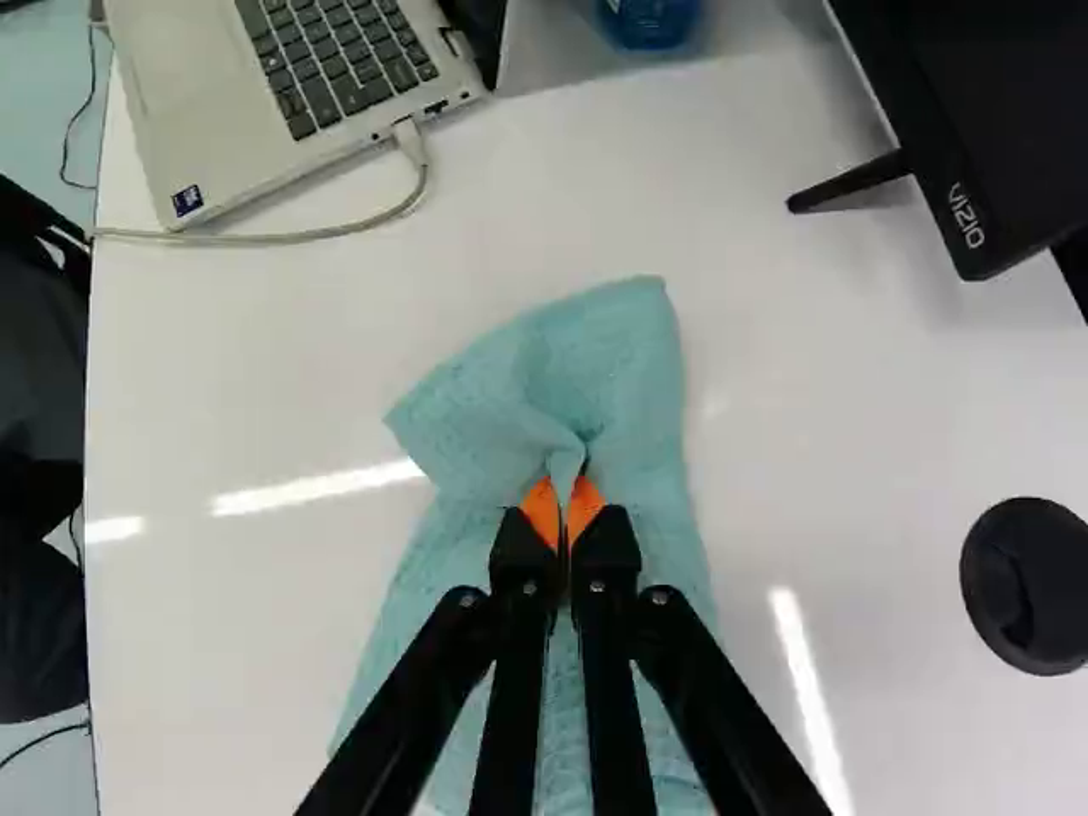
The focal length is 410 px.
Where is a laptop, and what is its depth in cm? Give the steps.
Location: (250, 92)
Endpoints: (131, 118), (454, 28)
Size in pixels = √((454 − 131)² + (118 − 28)²) = 335 px
Real size ≈ 22.7 cm
Distance from the camera = focal length × real size ÷ size in pixels = 410 × 22.7 ÷ 335 = 27.8 cm
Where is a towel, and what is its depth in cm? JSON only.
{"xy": [575, 383], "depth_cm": 20.9}
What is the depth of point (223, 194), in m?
0.247
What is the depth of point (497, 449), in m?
0.195
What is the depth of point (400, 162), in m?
0.260
